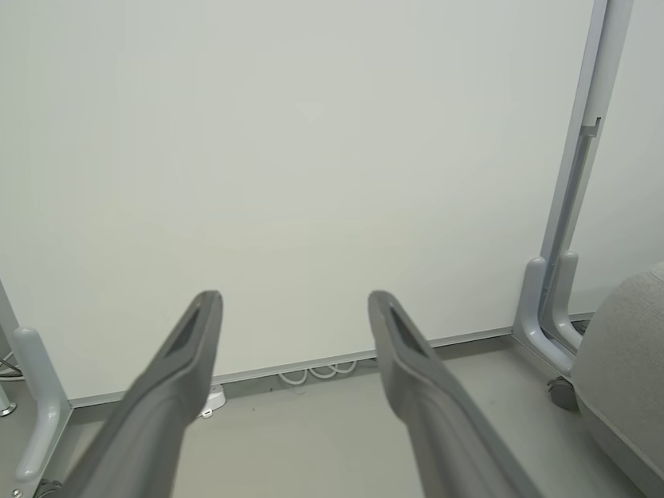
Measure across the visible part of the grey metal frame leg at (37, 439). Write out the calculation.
True size ≈ 22.8 cm
Endpoints: (34, 494), (44, 346)
Size in the image = sqrt((44 - 34)^2 + (494 - 346)^2) = 148 px
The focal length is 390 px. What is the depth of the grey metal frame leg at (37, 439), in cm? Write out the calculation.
Depth = focal length * true size / size in the image = 390 * 22.8 / 148 = 60.1 cm
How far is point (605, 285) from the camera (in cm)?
85.1
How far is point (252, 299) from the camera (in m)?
0.69
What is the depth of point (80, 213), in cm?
57.5
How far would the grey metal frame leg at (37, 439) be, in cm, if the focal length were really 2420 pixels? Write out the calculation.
Depth = focal length * true size / size in the image = 2420 * 22.8 / 148 = 372.8 cm
